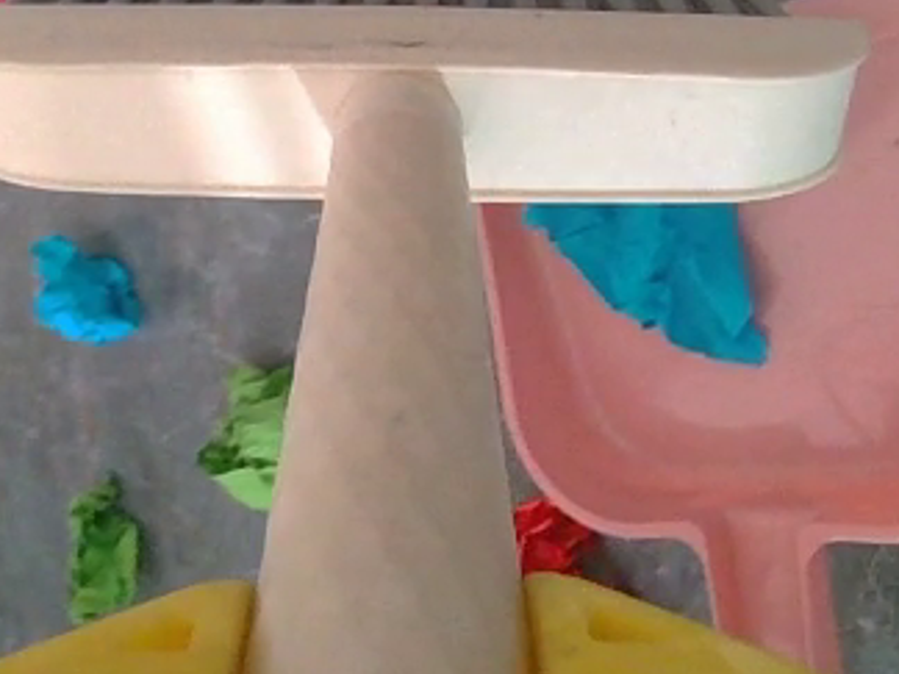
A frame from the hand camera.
**Of the blue scrap at column 84, row 303 and the brush handle at column 387, row 650, which lies nearer to the camera?**
the brush handle

**the blue scrap at column 84, row 303 how wide**
4.0 centimetres

